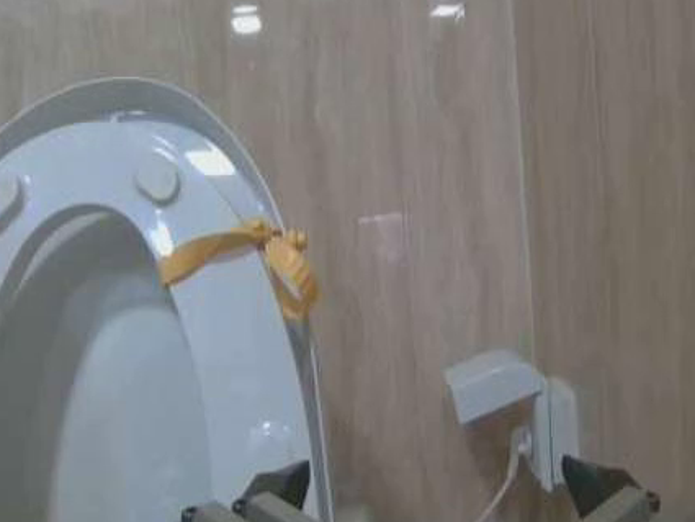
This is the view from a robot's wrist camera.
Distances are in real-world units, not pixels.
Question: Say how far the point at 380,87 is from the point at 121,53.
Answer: Around 14.0in.

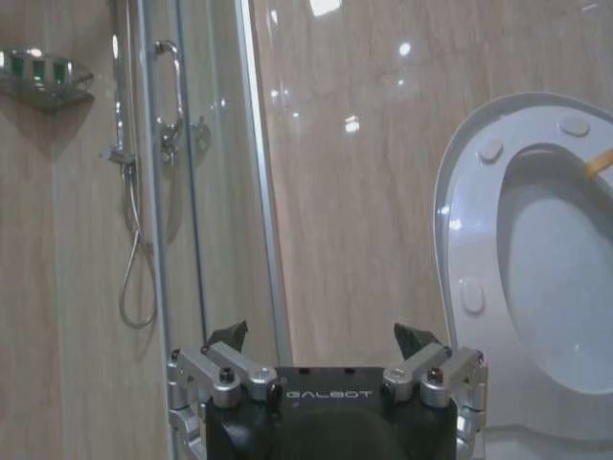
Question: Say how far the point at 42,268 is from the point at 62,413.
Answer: Around 15.2in.

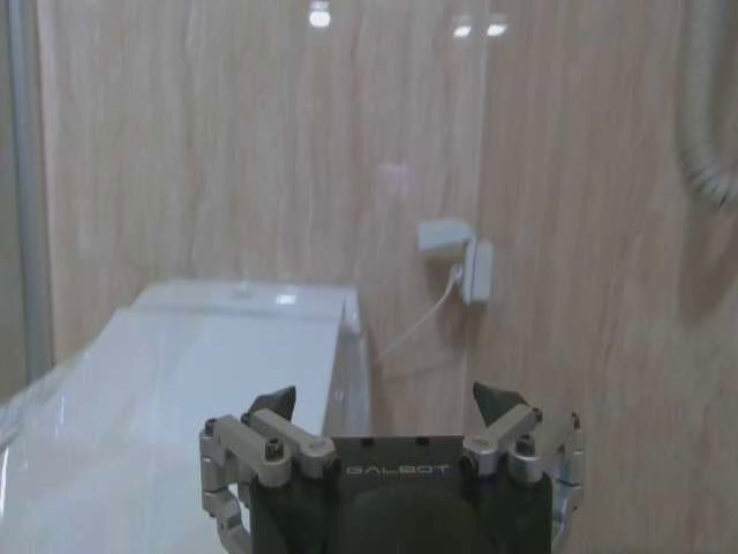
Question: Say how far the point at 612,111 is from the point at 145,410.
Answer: Around 25.4in.

